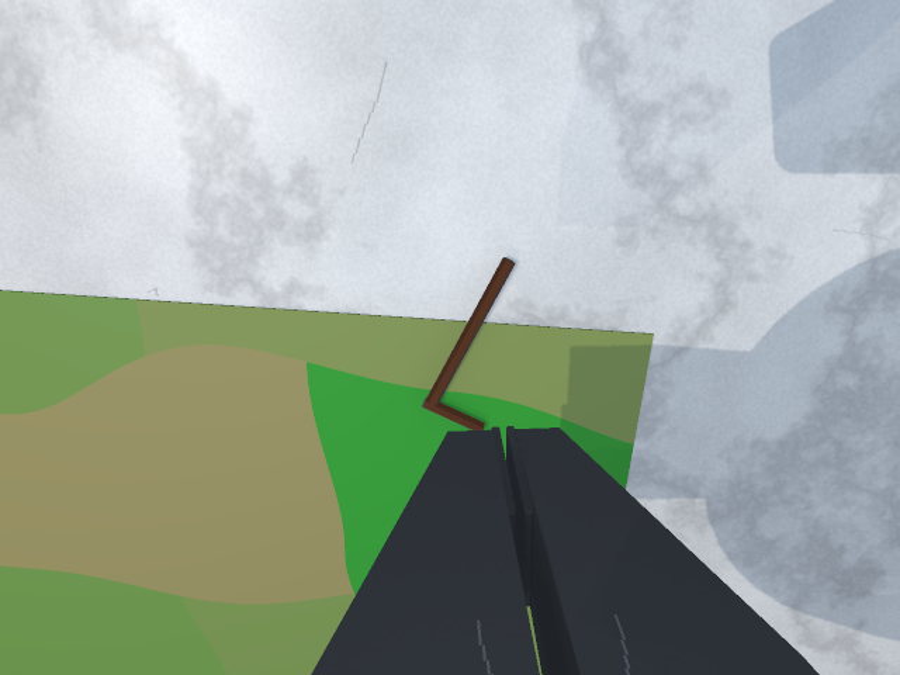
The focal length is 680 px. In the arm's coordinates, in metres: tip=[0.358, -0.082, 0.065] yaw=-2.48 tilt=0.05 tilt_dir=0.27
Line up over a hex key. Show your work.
Hex key: pixel (463, 348)
Spot straight below the gripper: (490, 354)
Gap right in the picture ≈ -0.006 m
Gap up in the picture ≈ 0.004 m
Picture right, in the arm's axes = (cos(yaw), sin(yaw)) = (cos(-2.48), sin(-2.48)) = (-0.789, -0.614)
Picture up, in the arm's axes = (-sin(yaw), cos(yaw)) = (0.614, -0.789)
Move = gap right * picture right + gap up * picture up = -0.006 * (-0.789, -0.614) + 0.004 * (0.614, -0.789) = (0.007, 0.001) m
Target = tip + move = (0.358, -0.082) + (0.007, 0.001) = (0.365, -0.081) m
Distance to move = sqrt(0.007^2 + 0.001^2) = 0.007 m
Lined up already (within 0.02 m)? 0.007 < 0.02, so yes
